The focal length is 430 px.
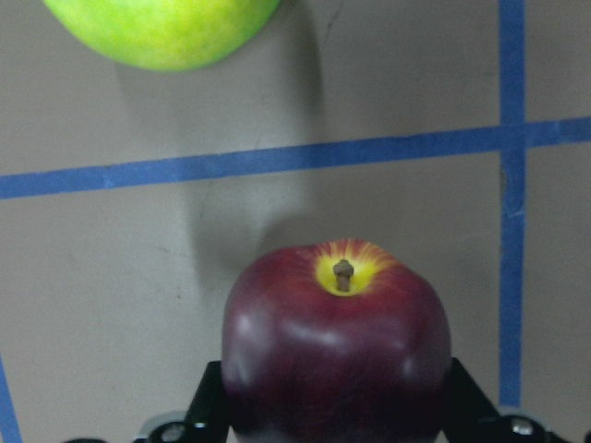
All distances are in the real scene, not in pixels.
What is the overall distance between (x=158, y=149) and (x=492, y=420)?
0.155 meters

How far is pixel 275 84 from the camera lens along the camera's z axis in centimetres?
17.5

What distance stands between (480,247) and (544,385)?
75mm

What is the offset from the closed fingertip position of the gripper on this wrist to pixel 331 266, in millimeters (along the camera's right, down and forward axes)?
(-2, -43, -20)

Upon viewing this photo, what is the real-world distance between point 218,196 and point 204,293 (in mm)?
45

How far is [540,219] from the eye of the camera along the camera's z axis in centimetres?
18.3

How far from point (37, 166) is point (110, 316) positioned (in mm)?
74

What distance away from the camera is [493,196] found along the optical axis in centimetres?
18.2

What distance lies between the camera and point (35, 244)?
0.192m

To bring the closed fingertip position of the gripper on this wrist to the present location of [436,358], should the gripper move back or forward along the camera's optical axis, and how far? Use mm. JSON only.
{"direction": "back", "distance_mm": 33}

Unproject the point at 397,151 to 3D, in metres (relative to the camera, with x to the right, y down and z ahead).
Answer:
(0.042, -0.030, 0.179)

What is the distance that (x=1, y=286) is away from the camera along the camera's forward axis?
0.197 m

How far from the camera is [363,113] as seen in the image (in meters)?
0.177

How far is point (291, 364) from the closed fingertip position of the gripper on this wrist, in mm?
48

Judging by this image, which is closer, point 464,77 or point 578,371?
point 464,77

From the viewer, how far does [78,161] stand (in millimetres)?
184

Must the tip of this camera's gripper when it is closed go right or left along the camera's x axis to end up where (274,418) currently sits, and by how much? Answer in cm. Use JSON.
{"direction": "left", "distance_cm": 1.9}

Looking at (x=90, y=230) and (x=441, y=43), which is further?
(x=90, y=230)

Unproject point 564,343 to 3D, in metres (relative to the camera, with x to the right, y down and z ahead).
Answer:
(0.121, 0.055, 0.194)

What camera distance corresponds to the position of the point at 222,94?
0.177 m

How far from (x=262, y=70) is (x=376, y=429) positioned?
0.448 feet

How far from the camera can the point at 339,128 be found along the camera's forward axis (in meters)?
0.178

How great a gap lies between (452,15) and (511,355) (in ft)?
0.492

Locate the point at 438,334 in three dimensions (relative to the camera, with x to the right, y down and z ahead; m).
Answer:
(0.042, 0.034, 0.129)
